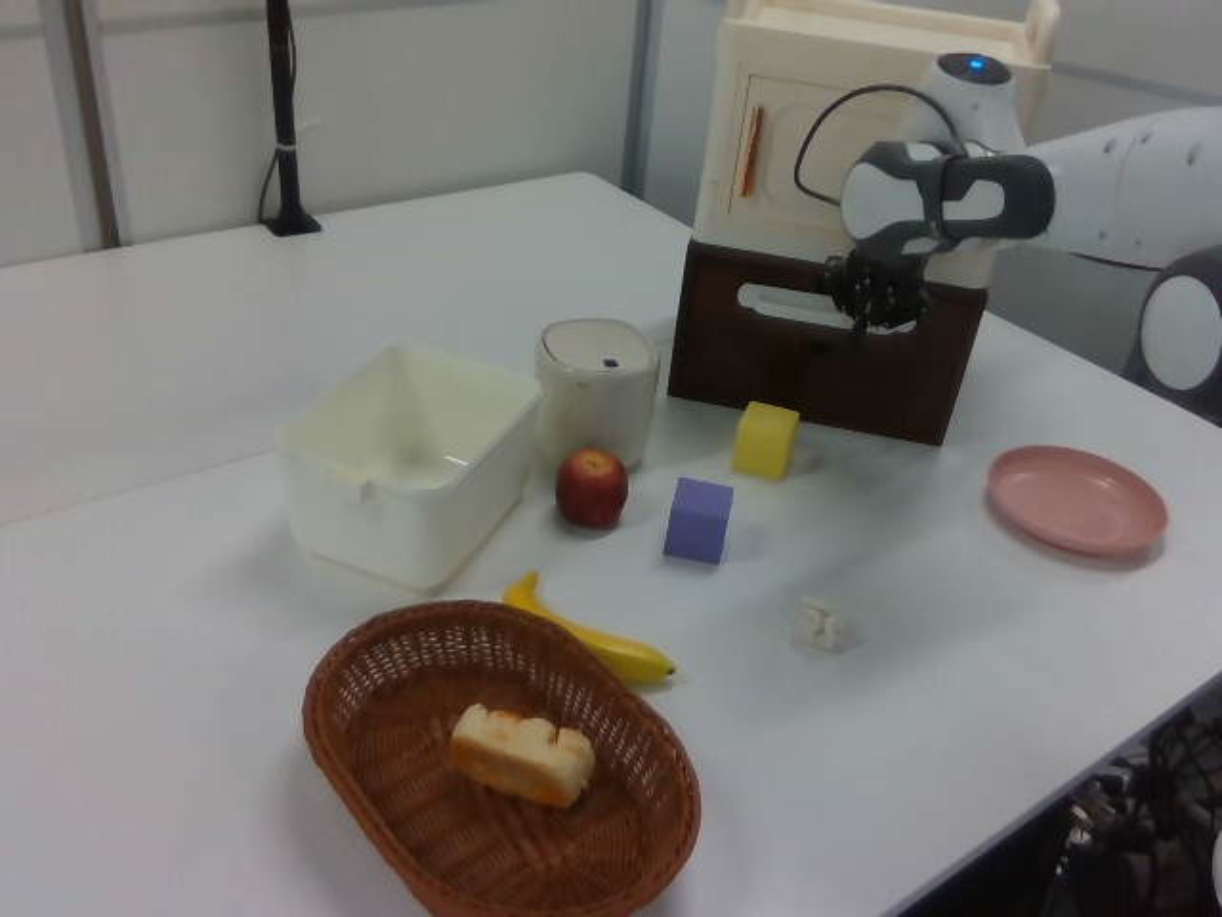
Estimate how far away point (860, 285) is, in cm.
125.1
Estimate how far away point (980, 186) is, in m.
0.888
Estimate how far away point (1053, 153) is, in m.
0.846
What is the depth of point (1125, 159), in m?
0.800
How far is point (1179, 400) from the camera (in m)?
0.702
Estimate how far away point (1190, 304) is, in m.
0.674
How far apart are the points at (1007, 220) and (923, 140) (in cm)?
23.9
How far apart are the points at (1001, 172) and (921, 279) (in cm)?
37.9
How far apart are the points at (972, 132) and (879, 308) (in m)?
0.264
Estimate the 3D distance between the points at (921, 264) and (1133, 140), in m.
0.403
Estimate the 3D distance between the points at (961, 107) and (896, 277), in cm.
21.0
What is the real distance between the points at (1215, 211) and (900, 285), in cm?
51.7
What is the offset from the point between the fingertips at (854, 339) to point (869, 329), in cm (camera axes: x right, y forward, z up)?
1.1, -2.7, 0.8
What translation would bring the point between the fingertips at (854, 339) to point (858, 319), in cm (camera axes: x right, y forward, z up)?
-0.4, -3.7, 1.7
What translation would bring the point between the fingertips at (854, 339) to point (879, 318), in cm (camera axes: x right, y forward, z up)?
1.8, -4.4, 1.9
